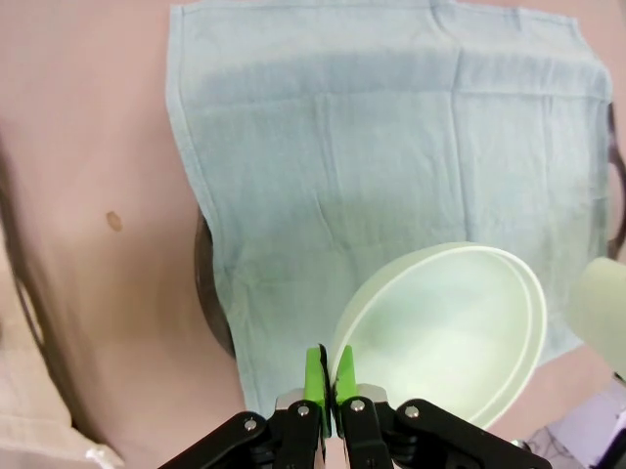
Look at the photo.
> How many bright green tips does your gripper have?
Two
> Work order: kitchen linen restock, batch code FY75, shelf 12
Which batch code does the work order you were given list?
The work order lists batch code FY75.
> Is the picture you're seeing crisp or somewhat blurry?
Somewhat blurry
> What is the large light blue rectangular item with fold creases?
A cloth
> depth from camera for the spot at (568,40)
In cm, please. Return JSON.
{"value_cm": 26.1}
> Is distance camera to the spot at (144,440) smaller than 40 centimetres? Return JSON.
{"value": true}
> What's the front-to-back distance from the bowl at (446,327) to the spot at (392,147), relative to the camera? In cm, please. Return JSON.
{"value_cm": 7.8}
